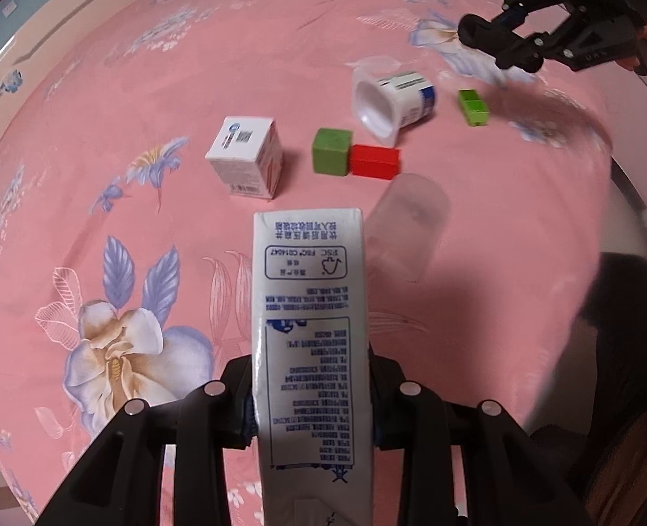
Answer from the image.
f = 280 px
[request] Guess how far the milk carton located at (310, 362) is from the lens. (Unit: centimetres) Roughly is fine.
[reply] About 8 centimetres.
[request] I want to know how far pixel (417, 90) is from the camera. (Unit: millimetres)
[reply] That's 196 millimetres.
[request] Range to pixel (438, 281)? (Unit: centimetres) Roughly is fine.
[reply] About 18 centimetres from the camera.
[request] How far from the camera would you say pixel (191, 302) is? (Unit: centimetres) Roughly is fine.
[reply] Approximately 19 centimetres.
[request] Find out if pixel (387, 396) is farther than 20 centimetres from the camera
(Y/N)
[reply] N
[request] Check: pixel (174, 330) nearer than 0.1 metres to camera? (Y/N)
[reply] N
